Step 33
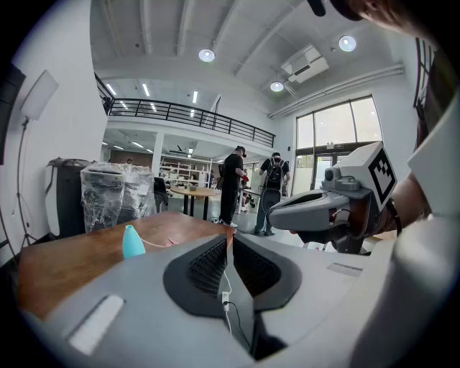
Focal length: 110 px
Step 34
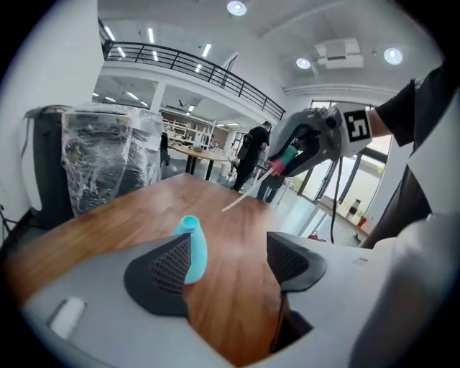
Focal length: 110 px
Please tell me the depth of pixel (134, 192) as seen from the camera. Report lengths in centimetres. Around 33 centimetres.
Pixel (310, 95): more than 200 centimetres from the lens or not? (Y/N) Y.
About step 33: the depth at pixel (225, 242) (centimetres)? Around 9 centimetres.
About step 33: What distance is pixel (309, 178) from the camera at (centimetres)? Around 386 centimetres.
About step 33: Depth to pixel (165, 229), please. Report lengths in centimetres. Around 53 centimetres.
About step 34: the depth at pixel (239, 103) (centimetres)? Around 346 centimetres.
